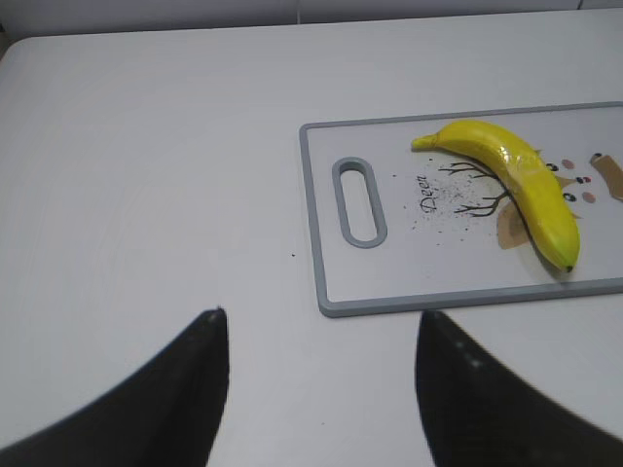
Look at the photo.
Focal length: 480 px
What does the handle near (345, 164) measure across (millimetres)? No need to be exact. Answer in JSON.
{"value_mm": 40}
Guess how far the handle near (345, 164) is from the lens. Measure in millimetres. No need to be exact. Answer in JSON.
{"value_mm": 477}
